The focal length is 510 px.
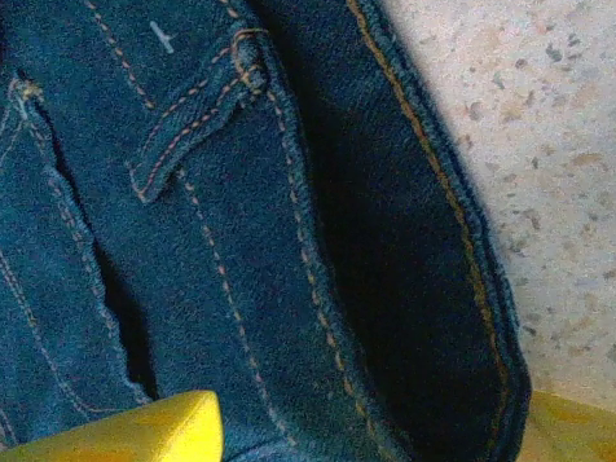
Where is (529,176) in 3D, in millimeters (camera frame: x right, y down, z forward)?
(35, -9, 77)

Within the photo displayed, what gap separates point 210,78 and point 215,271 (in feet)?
0.143

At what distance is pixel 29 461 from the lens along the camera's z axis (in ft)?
0.229

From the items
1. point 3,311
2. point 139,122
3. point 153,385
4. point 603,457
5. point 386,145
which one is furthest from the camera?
point 3,311

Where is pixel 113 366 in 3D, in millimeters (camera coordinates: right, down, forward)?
(-70, 49, 190)

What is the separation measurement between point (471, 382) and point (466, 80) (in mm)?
53

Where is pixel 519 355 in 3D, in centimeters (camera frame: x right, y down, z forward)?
(3.6, 2.1, 8.4)

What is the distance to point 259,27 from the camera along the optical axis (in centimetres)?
9.6

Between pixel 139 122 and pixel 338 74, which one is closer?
pixel 338 74

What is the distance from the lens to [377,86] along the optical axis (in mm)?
88

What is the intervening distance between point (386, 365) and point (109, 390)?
144 millimetres

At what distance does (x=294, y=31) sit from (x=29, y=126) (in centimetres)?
12.1

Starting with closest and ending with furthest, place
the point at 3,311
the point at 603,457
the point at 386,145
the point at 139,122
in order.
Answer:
1. the point at 603,457
2. the point at 386,145
3. the point at 139,122
4. the point at 3,311

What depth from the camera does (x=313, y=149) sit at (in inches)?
3.93

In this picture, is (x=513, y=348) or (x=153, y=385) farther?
(x=153, y=385)

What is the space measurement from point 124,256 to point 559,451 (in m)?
0.131

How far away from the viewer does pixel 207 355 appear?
134mm

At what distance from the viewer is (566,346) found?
0.081 metres

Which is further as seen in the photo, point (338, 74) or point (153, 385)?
point (153, 385)

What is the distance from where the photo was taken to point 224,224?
4.44 inches

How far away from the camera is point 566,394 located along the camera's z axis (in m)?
0.084

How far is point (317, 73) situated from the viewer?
95 mm
